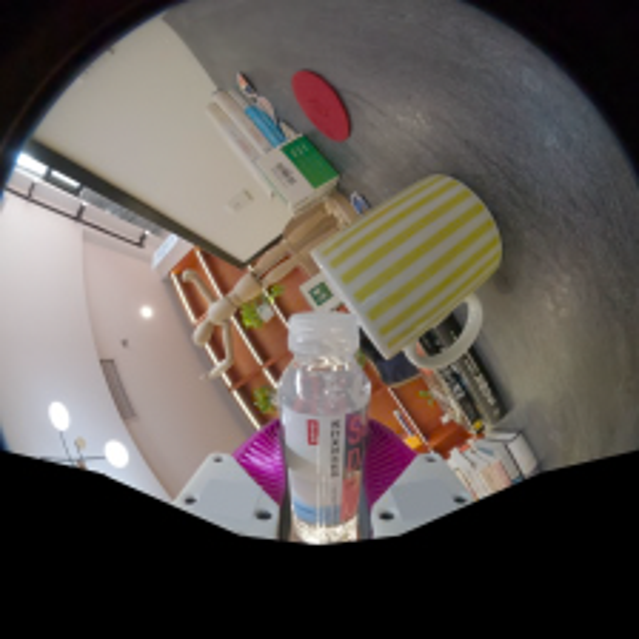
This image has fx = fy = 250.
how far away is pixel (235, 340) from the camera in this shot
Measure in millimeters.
2563
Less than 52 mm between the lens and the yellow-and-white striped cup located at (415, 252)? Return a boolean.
false
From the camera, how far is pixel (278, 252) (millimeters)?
367
